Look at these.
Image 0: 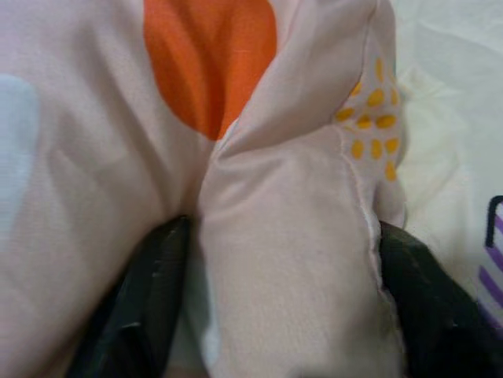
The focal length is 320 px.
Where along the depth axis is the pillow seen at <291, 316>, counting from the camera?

roughly 76 mm

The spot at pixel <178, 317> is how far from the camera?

roughly 91 mm

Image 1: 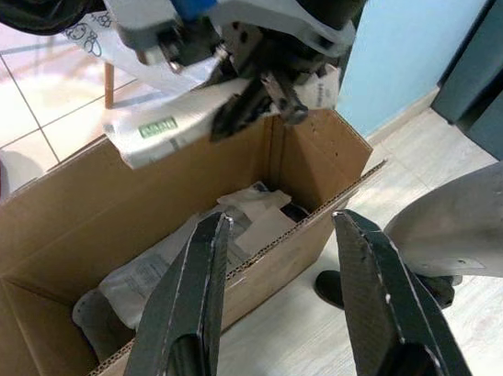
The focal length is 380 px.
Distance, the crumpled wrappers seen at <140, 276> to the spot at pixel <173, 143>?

roughly 483 mm

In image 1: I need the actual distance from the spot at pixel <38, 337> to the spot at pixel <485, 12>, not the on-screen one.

roughly 1003 mm

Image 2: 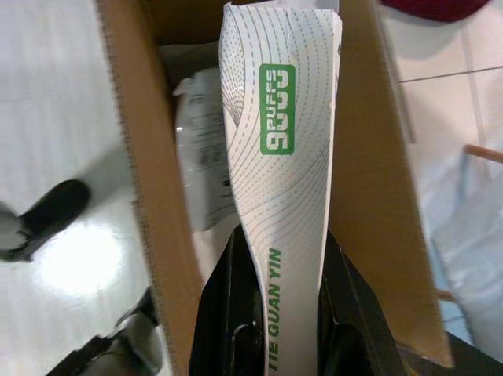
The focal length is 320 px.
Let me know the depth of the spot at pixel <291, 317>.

roughly 70 mm

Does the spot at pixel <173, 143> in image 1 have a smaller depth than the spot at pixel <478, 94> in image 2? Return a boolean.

true

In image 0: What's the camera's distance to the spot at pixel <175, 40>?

roughly 95 mm

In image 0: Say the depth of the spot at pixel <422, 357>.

roughly 71 mm

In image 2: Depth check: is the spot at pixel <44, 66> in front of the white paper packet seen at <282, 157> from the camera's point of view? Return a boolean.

false

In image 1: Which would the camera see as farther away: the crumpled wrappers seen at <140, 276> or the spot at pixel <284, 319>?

the spot at pixel <284, 319>

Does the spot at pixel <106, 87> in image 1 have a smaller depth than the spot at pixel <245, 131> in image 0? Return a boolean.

false

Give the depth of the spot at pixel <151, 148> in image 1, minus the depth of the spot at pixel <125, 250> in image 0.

109 mm

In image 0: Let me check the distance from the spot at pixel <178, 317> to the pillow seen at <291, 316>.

roughly 35 mm

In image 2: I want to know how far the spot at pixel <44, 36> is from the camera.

roughly 608 mm

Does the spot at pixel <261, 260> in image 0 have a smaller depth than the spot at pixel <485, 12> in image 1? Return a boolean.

true

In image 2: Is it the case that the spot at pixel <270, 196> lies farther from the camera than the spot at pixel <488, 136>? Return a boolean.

false

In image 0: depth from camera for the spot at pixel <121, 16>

roughly 91 mm

